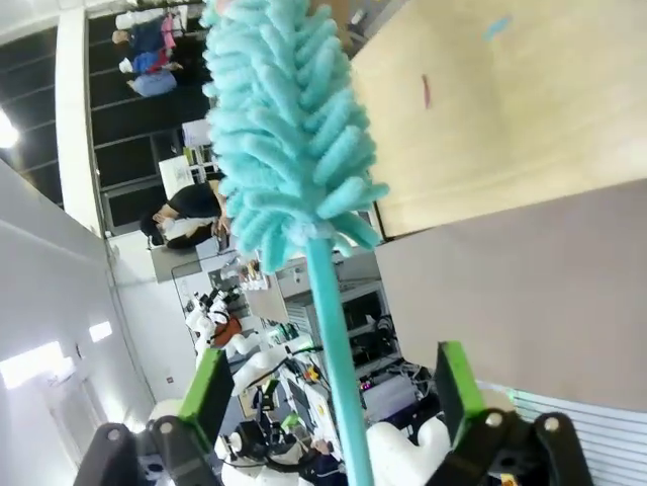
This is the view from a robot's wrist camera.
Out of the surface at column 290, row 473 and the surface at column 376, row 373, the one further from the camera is the surface at column 376, row 373.
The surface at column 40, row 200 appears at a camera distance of 3.03 m.
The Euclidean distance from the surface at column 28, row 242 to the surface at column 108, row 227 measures 3.95 m.
